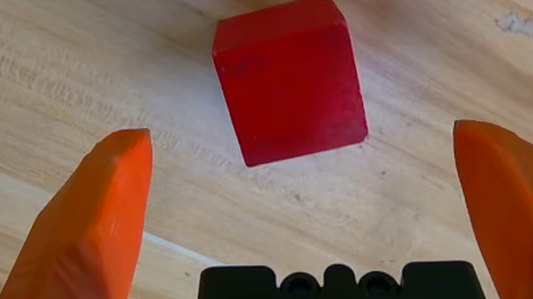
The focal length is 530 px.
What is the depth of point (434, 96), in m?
0.203
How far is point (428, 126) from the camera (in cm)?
20.8
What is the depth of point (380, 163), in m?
0.213
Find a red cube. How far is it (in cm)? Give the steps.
Location: (282, 58)
Opposite edges: (224, 97), (354, 65)
Size in pixels = √((354 - 224)² + (97 - 65)²) = 134 px
Actual size ≈ 3.9 cm
Distance from the camera = focal length · actual size / size in pixels = 530 · 3.9 / 134 = 15.4 cm
